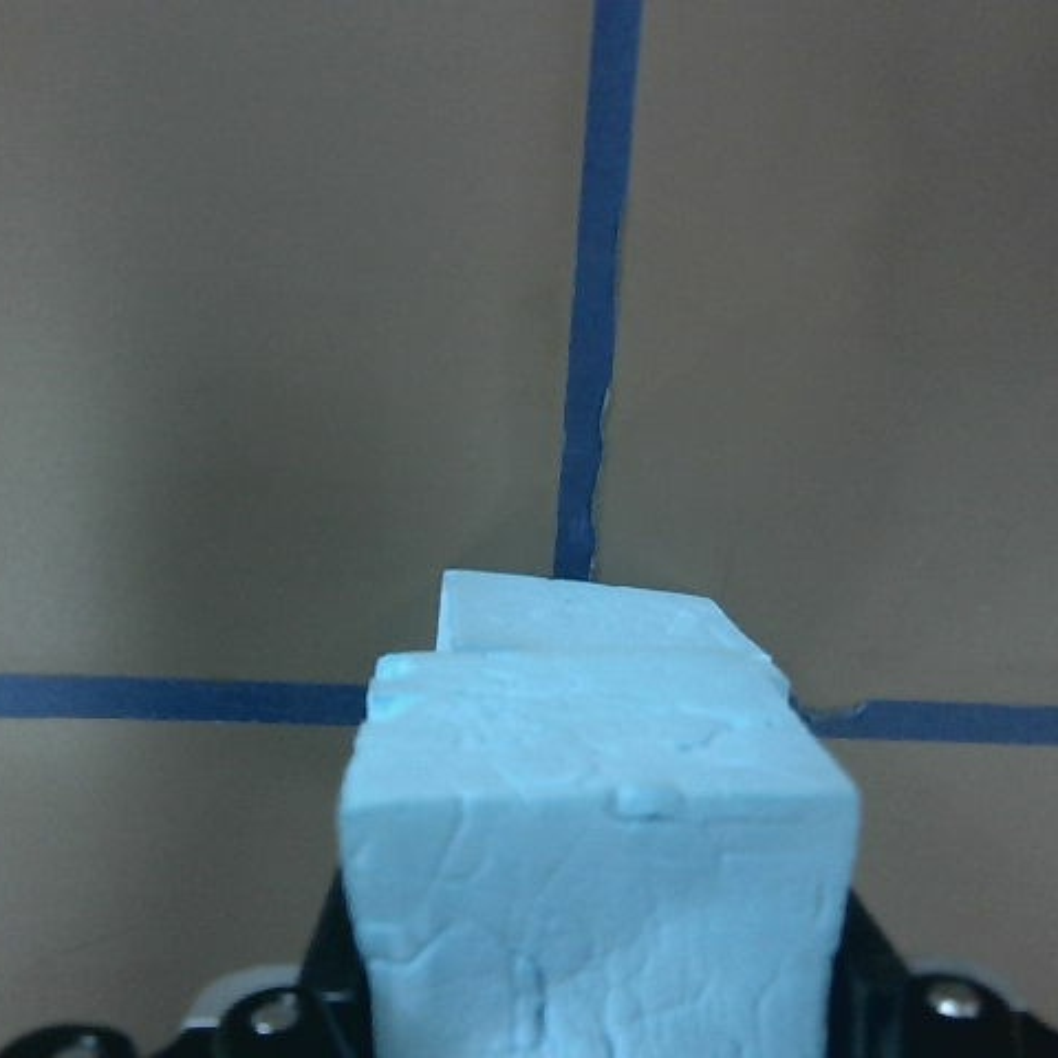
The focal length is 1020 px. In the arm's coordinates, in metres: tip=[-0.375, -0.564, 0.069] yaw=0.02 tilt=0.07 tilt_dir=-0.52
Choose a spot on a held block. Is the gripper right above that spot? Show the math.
Held block: pixel (598, 862)
Going straight down, the gripper lands at: (583, 899)
Gap right in the picture ≈ -0.003 m
Gap up in the picture ≈ 0.023 m
Picture right, in the arm's axes = (cos(yaw), sin(yaw)) = (cos(0.02), sin(0.02)) = (1.000, 0.020)
Picture up, in the arm's axes = (-sin(yaw), cos(yaw)) = (-0.020, 1.000)
Move = gap right × picture right + gap up × picture up = -0.003 × (1.000, 0.020) + 0.023 × (-0.020, 1.000) = (-0.003, 0.023) m
Target = tip + move = (-0.375, -0.564) + (-0.003, 0.023) = (-0.378, -0.541) m
Distance to move = √((-0.003)² + 0.023²) = 0.023 m
Lined up (within 0.02 m)? 0.023 ≥ 0.02, so no
